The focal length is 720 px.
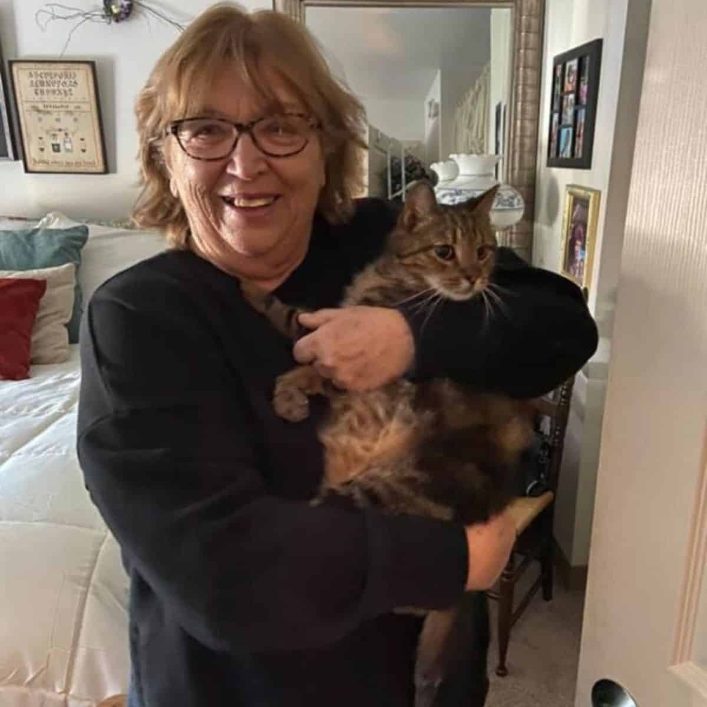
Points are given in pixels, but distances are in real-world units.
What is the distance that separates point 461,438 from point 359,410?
13 cm

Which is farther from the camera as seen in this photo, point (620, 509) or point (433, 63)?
point (433, 63)

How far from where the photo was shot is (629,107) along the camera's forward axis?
1.99 metres

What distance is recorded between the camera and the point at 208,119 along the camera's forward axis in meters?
0.83

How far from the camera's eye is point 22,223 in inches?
115

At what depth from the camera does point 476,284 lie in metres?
1.02

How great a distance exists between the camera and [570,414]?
2.43m

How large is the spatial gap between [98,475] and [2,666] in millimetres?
811

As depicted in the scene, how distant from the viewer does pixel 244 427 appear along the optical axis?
76 cm

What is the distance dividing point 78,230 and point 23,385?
785mm

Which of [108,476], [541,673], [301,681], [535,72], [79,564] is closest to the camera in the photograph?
[108,476]

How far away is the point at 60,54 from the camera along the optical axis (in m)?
2.95

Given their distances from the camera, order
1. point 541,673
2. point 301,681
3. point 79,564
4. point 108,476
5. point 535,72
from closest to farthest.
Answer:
point 108,476 → point 301,681 → point 79,564 → point 541,673 → point 535,72

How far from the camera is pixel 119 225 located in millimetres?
3023

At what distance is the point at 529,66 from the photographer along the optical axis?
272 centimetres

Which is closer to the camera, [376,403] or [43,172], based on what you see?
[376,403]

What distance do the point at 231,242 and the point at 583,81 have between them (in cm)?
178

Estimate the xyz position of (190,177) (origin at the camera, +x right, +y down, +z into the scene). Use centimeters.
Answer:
(-19, -21, 86)

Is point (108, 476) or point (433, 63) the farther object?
point (433, 63)

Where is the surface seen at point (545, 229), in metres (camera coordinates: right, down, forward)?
(0.73, -0.47, 2.75)

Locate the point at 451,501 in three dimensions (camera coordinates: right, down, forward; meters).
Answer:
(0.11, 0.17, 0.81)

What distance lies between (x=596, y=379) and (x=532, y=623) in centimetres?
80

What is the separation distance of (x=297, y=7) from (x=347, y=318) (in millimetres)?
2284
